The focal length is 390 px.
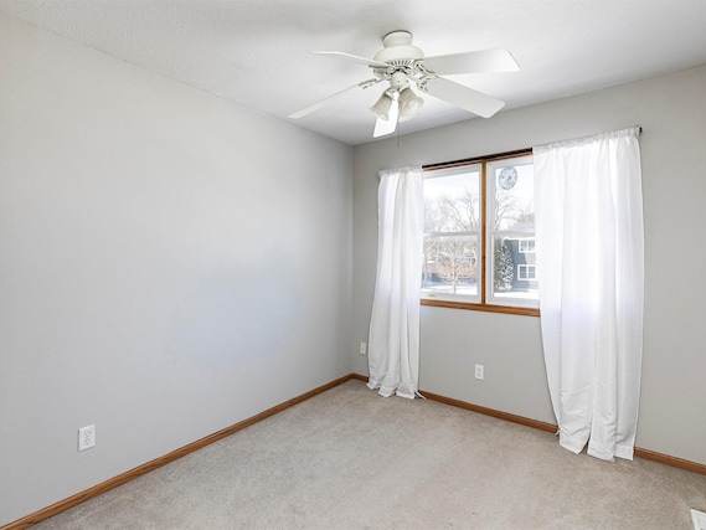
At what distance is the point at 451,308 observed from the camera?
343 cm

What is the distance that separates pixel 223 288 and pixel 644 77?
3116 millimetres

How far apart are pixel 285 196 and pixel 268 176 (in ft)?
0.77

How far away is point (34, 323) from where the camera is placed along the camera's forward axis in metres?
1.96

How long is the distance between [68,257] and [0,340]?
1.57 ft

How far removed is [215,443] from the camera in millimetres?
2762

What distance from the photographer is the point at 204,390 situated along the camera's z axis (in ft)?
9.03

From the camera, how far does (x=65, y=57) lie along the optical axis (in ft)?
6.71

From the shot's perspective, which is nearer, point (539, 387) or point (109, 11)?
point (109, 11)

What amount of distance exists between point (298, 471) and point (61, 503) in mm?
1230

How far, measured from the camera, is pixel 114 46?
2.13 m

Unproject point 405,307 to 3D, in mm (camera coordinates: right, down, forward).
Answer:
(479, 388, 3609)

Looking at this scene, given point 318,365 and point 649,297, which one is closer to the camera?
point 649,297

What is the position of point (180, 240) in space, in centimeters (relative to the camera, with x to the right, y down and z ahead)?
(-113, -16, 259)

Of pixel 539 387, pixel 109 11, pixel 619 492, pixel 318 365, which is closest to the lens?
pixel 109 11

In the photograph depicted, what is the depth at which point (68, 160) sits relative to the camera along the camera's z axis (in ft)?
6.80

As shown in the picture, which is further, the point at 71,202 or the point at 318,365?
the point at 318,365

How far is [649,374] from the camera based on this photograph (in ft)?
8.21

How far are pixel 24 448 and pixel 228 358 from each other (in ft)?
3.99

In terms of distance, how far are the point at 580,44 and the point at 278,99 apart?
1911 mm

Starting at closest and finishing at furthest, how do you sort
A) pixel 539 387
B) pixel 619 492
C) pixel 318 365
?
pixel 619 492 → pixel 539 387 → pixel 318 365

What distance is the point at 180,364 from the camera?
2605 millimetres

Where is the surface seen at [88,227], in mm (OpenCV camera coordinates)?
(-1439, -202, 2148)
